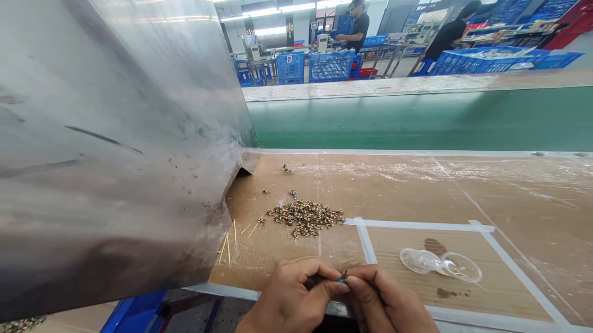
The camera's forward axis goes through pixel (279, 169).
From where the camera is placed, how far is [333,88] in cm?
86.8

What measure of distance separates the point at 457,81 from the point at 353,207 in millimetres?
1071

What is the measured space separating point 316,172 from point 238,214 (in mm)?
225

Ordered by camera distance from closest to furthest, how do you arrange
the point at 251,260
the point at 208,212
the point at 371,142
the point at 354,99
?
the point at 208,212 < the point at 251,260 < the point at 371,142 < the point at 354,99

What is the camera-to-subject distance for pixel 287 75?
6.705ft

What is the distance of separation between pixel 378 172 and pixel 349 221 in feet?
0.592

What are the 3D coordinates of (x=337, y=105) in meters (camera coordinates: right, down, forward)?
(0.278, -0.411, 0.715)

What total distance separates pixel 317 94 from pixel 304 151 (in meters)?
0.624

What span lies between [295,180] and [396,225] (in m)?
0.219

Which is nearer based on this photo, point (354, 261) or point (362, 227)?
point (354, 261)

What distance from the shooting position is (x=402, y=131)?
1.642ft

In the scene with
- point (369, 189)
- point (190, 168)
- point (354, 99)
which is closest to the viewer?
point (190, 168)

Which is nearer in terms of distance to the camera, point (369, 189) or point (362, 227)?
point (362, 227)

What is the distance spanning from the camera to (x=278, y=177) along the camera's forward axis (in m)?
0.374

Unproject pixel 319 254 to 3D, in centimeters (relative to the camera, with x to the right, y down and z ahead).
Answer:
(6.5, 18.5, 24.3)

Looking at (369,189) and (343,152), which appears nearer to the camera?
(369,189)

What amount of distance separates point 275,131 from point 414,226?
530 millimetres

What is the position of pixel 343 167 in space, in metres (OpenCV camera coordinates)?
(0.162, -0.007, 0.379)

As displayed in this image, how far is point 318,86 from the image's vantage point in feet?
3.044

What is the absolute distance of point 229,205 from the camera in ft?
1.081

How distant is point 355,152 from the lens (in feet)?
1.389

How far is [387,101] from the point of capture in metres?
0.689

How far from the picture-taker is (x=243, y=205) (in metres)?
0.326
